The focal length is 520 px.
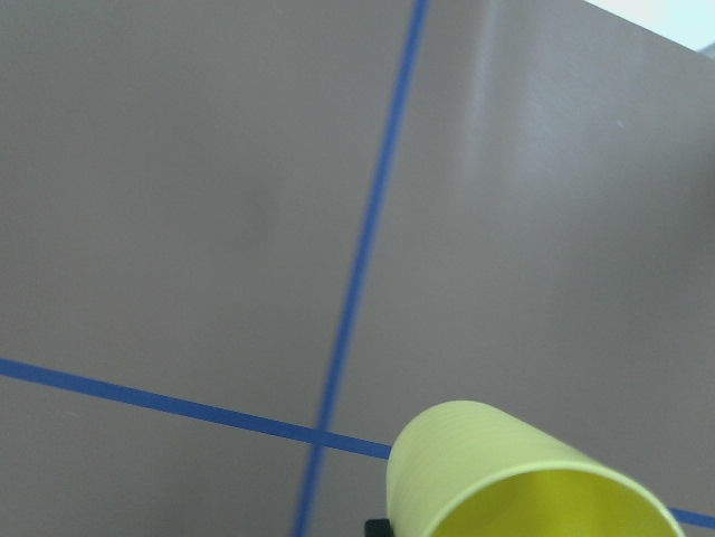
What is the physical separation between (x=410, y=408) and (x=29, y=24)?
36.0cm

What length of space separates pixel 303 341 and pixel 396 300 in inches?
2.88

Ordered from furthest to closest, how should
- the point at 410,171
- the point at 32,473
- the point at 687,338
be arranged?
the point at 687,338 > the point at 410,171 > the point at 32,473

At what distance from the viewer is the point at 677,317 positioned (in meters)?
0.436

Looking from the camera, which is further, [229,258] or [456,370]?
[456,370]

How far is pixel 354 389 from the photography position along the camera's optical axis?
14.43 inches

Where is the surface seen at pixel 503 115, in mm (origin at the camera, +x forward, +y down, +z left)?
(407, -122, -114)

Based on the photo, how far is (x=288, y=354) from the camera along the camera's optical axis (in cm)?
35.7

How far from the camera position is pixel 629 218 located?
43.0 cm

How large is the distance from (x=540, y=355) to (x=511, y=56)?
23.6 cm

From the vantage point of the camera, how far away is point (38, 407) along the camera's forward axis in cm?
31.9

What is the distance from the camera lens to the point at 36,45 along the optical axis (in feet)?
1.081

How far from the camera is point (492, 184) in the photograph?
40.1 cm

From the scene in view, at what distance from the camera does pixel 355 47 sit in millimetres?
380

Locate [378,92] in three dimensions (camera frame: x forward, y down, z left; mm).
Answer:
(383, -132, -15)

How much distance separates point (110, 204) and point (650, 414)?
1.443 feet

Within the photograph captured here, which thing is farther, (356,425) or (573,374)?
(573,374)

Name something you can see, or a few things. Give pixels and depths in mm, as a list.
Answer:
- cup [504, 474]: 139 mm
